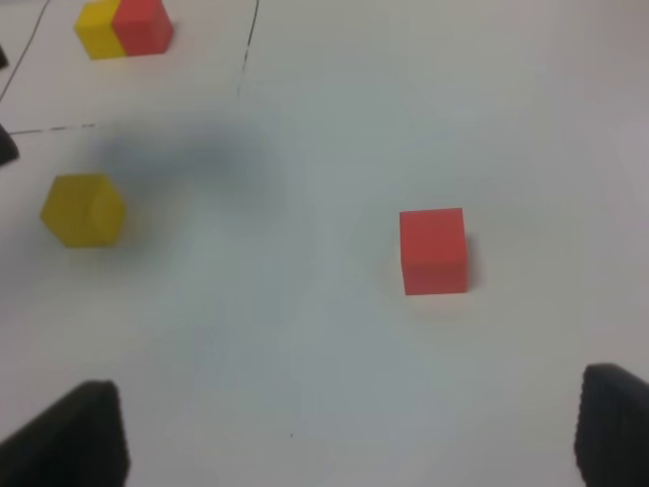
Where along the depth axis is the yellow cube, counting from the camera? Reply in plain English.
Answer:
Estimated at 39.6 cm.
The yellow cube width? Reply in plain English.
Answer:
It measures about 5.4 cm.
